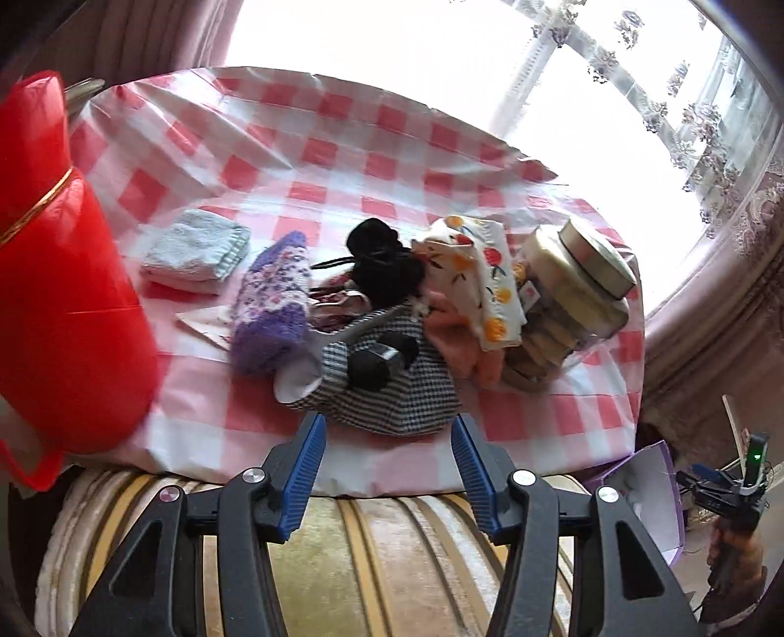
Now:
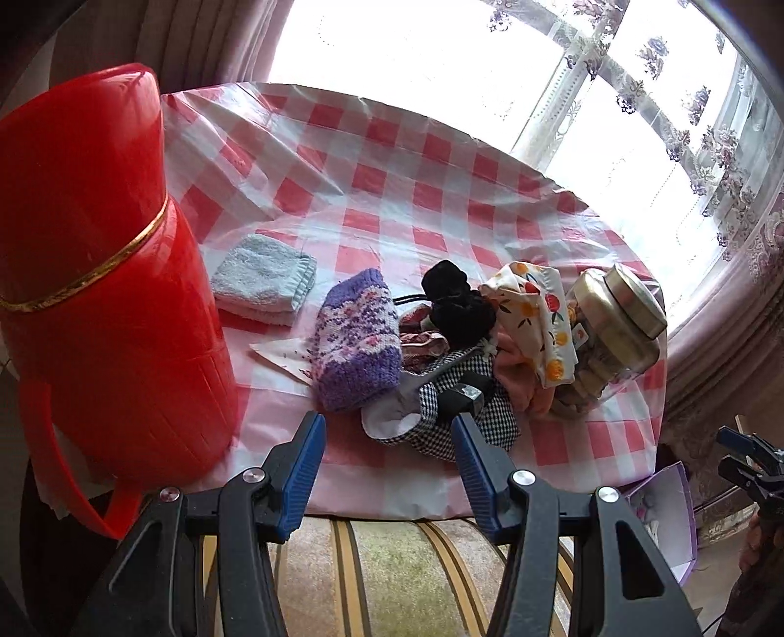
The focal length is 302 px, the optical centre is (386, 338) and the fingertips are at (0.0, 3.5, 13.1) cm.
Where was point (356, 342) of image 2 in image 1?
[264, 302]
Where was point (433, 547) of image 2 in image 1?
[344, 526]
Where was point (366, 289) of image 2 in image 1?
[283, 250]
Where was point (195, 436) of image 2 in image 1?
[112, 402]
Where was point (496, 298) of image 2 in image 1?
[424, 252]
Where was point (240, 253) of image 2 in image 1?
[176, 227]
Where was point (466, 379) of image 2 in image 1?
[383, 339]
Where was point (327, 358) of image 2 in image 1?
[238, 321]
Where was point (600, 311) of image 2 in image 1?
[554, 268]
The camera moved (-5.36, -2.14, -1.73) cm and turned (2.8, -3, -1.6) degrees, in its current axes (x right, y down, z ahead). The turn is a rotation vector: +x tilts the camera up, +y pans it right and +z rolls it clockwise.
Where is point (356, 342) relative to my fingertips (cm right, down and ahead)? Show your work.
Match in image 1: (264, 302)
Lens distortion: too large to triangulate
Estimated depth ~ 22.8 cm
Right of the camera = (x - centre x) * depth / focal length = (356 - 386) * 22.8 / 302 = -2.3 cm
Down from the camera = (y - centre y) * depth / focal length = (342 - 338) * 22.8 / 302 = 0.3 cm
Offset = (right, down, depth) - fingertips = (-2.3, 0.3, 22.8) - (0.0, 3.5, 13.1) = (-2.3, -3.2, 9.7) cm
Between the fingers? no
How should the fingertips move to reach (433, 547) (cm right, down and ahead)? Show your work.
Match in image 1: (344, 526)
Lens distortion: too large to triangulate
Estimated depth ~ 16.7 cm
Right of the camera ~ 3.2 cm
Down from the camera ~ 14.1 cm
Offset = (right, down, depth) - fingertips = (3.2, 14.1, 16.7) - (0.0, 3.5, 13.1) = (3.2, 10.6, 3.6) cm
Between the fingers? no
